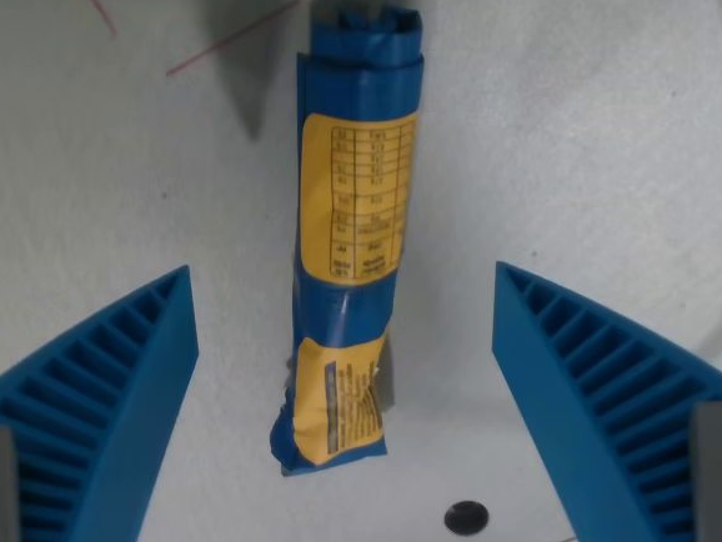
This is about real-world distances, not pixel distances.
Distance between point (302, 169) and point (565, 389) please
12.3 cm

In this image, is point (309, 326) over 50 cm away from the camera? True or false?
False

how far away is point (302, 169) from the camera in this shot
21.8 cm

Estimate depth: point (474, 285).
26.5 cm

